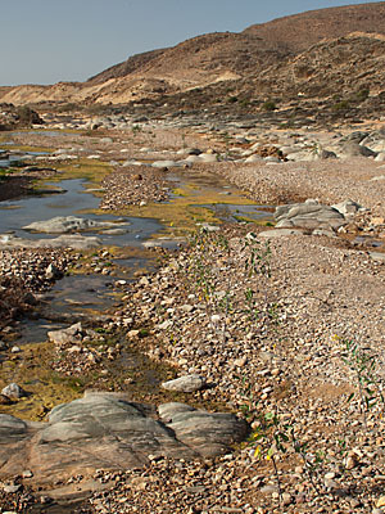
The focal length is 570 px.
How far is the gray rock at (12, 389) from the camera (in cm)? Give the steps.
Opposite edges: (0, 392), (24, 392)
Actual size ≈ 26.7 cm
Size in pixels = 24 - 0 = 24 px
Depth = focal length × actual size / size in pixels = 570 × 26.7 / 24 = 634.1 cm
